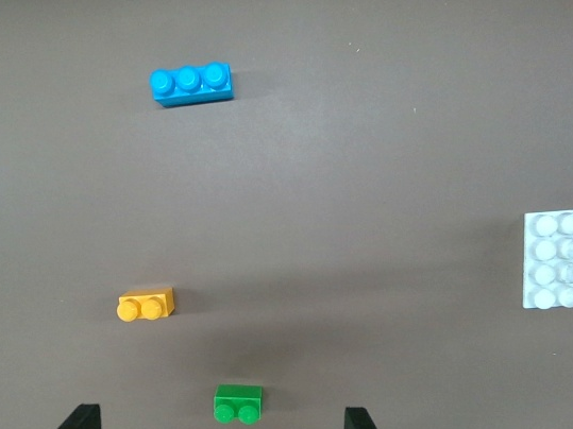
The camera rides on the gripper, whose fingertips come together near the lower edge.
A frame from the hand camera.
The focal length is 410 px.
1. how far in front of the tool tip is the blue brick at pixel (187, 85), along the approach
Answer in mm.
335mm
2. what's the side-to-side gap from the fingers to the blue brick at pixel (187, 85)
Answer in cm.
Left by 6.4cm
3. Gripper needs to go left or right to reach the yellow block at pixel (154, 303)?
Left
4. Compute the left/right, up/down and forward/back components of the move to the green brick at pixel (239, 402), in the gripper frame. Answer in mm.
Left by 5mm / down by 162mm / forward by 370mm
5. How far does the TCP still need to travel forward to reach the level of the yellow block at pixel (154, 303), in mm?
356mm
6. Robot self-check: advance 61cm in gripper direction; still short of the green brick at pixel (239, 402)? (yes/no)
No
